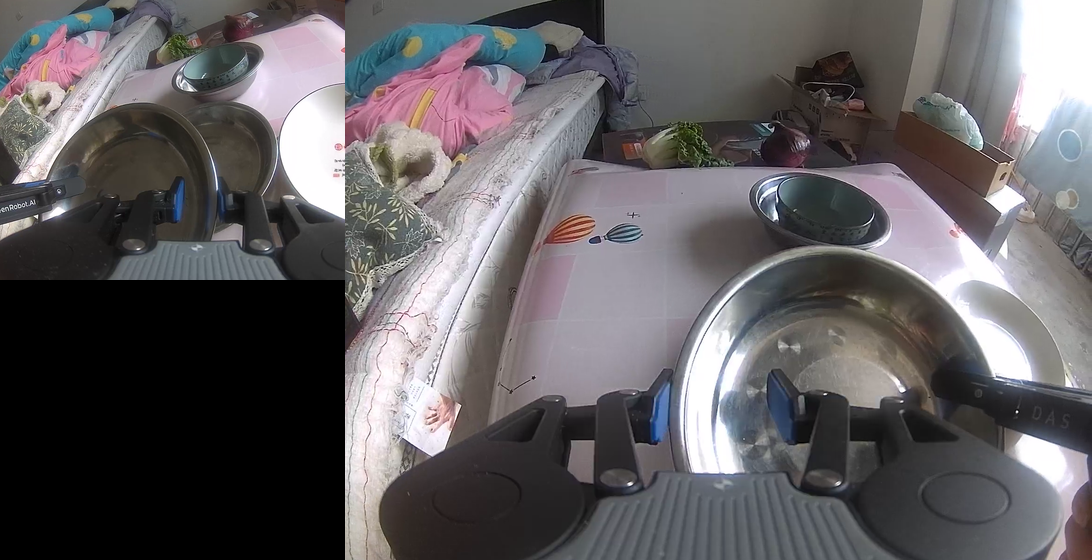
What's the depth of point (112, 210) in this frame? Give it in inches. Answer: 3.1
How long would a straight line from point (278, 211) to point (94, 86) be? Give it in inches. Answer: 28.2
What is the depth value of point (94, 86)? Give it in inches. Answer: 27.1
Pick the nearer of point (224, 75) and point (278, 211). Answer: point (278, 211)
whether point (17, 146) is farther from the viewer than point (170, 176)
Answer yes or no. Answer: Yes
